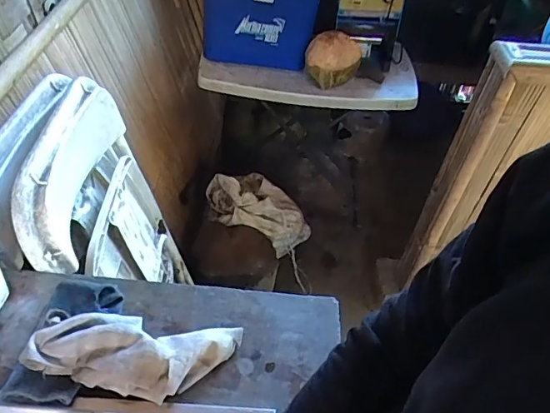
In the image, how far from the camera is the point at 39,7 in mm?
1000

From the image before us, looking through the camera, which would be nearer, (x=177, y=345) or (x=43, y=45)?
(x=177, y=345)

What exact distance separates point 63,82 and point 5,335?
0.522 m

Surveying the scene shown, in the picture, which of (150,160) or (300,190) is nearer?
(150,160)

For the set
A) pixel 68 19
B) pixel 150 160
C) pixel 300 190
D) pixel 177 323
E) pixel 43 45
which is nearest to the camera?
pixel 177 323

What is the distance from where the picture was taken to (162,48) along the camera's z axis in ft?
5.460

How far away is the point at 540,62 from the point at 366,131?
1.258m

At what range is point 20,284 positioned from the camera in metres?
0.647

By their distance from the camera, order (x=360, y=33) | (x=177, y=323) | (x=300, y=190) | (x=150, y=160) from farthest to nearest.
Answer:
(x=300, y=190) > (x=360, y=33) > (x=150, y=160) > (x=177, y=323)

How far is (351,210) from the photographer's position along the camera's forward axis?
202.7 cm

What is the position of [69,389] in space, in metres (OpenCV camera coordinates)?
(-0.228, 0.203, 0.528)

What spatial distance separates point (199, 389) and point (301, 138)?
5.537 ft

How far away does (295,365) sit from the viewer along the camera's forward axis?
23.26 inches

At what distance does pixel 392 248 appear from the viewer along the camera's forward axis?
5.874ft

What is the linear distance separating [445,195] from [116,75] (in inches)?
38.74

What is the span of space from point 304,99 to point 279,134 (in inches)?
20.51

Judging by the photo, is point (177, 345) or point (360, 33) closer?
point (177, 345)

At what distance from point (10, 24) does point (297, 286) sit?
119.6 centimetres

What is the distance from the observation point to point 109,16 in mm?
1314

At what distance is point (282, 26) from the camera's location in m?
1.532

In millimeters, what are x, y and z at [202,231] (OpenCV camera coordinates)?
(-238, 84, 1575)

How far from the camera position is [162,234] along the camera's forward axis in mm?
1149

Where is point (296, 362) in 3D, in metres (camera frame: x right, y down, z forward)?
(0.026, 0.194, 0.593)
